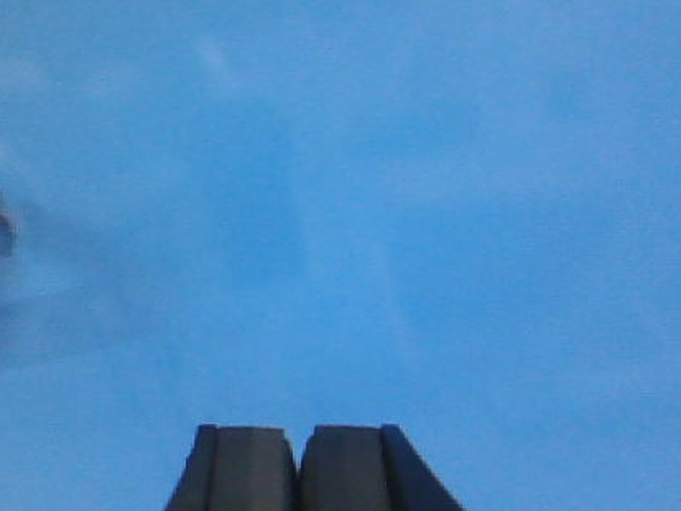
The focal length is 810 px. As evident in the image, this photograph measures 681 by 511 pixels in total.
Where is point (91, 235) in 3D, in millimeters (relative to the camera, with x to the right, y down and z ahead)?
(-90, -7, 291)

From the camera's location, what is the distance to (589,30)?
315 millimetres

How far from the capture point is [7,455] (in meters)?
0.33

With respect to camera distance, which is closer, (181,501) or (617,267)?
(181,501)

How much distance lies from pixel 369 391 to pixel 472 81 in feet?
0.45

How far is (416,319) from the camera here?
0.34 metres

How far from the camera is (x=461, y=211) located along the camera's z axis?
319 mm

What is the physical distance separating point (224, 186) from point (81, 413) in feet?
0.38

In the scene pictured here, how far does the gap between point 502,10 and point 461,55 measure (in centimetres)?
2.3

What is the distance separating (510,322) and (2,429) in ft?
0.71

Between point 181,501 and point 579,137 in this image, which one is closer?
point 181,501

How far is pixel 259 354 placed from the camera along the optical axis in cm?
32.7

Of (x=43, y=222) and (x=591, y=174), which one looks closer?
(x=43, y=222)

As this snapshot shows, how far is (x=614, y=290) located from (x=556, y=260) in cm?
3.6

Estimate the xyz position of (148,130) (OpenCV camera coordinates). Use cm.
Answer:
(-6.6, -4.3, 27.7)

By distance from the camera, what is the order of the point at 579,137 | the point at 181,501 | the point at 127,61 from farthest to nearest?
1. the point at 579,137
2. the point at 127,61
3. the point at 181,501

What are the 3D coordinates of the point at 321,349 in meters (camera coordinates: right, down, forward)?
(-0.008, 0.038, 0.332)

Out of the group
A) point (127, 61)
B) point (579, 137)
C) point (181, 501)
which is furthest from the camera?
point (579, 137)

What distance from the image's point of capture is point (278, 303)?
0.32m

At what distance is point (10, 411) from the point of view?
32.0 cm

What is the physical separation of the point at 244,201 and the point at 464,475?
17.9 cm

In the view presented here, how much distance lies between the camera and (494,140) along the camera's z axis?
0.31 meters

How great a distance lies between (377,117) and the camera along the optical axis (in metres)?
0.29
